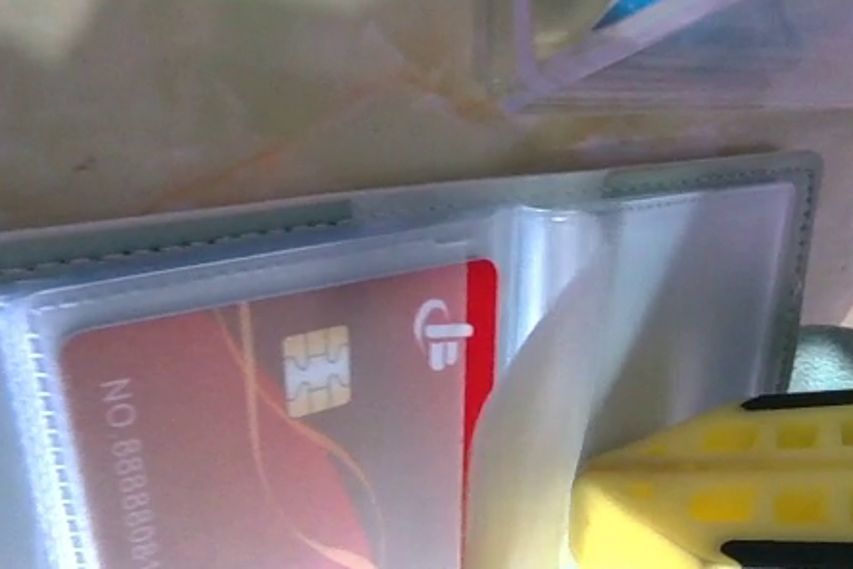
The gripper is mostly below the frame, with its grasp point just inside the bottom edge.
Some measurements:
<question>Aligning with the red credit card at (260, 423). Lateral correction? Vertical correction in cm?</question>
<answer>3.4 cm to the left / 1.7 cm up</answer>
<question>What distance is the translucent sleeve leaf at (536, 423) from the robot's fingertips in cm?</question>
<answer>3.1 cm</answer>
<question>From the tips of the fingers, how far forward along the approach axis is the red credit card at (260, 423) in cm?</question>
<answer>0.6 cm</answer>
